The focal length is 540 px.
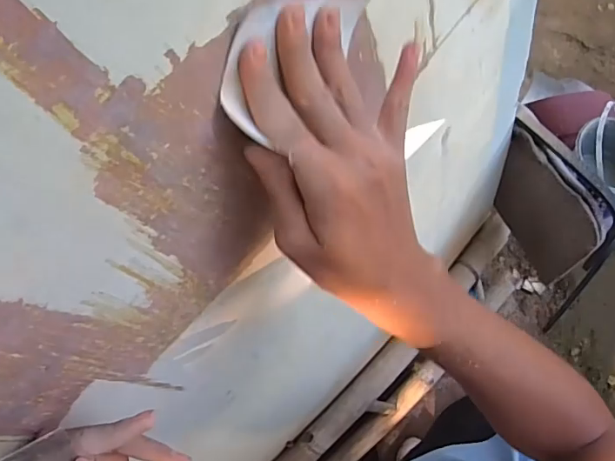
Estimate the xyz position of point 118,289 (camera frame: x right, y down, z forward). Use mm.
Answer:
(-107, 34, 291)

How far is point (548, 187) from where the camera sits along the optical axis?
884mm

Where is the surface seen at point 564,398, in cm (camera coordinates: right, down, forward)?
(18.9, 11.9, 34.1)

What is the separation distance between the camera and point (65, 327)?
10.76 inches

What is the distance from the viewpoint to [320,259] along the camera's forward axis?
29.6cm

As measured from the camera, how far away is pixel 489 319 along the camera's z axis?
346 mm

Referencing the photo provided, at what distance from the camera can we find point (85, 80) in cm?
18.7

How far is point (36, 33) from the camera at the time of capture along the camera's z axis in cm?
15.7

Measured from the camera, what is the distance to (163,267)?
1.029 feet

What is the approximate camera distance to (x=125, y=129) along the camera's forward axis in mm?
221

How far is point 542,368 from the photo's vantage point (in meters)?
0.347

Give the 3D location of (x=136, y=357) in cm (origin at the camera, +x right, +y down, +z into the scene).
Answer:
(-11.9, 9.0, 35.7)

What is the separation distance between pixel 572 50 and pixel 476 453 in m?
1.868
